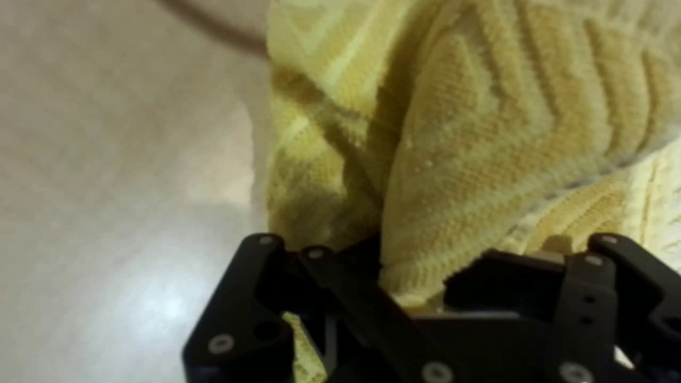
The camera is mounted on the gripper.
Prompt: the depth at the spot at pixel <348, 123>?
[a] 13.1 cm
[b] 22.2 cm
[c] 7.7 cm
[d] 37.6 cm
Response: [a]

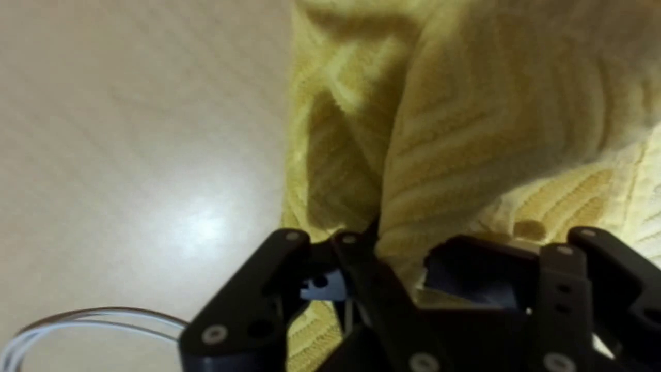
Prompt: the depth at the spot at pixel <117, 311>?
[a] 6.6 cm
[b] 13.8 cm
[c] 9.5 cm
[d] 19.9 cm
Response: [d]

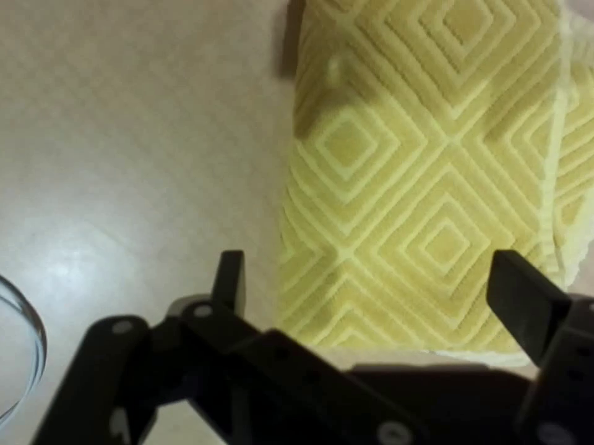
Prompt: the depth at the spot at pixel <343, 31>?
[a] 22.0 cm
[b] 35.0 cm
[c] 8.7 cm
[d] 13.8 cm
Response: [a]

